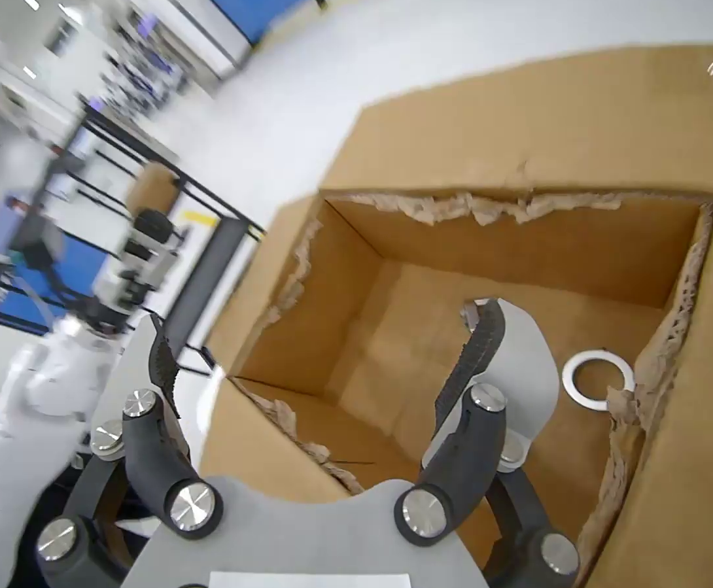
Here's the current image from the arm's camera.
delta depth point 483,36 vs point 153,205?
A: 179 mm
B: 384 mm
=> B
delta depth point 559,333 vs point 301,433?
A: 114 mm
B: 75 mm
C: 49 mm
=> C
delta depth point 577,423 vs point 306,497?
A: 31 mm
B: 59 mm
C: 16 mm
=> B
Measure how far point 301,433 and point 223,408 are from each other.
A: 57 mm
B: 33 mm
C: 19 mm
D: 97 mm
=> D
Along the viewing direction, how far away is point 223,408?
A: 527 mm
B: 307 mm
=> B
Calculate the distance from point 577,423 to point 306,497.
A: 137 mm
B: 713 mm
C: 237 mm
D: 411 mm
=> C
